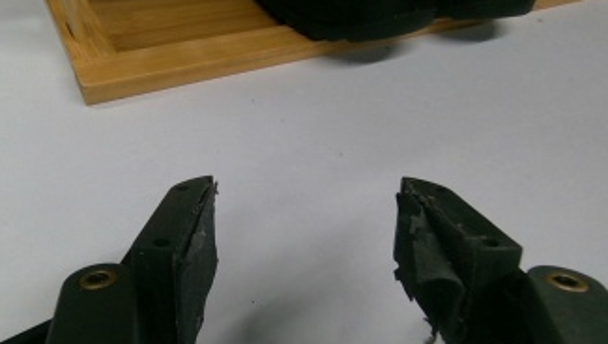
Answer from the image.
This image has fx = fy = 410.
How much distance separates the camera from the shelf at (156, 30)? around 20.9 cm
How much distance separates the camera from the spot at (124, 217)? around 13.6 cm
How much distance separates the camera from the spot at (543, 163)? around 20.1 cm
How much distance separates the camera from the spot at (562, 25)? around 31.6 cm
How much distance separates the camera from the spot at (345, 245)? around 14.7 cm
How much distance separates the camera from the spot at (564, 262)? around 16.1 cm
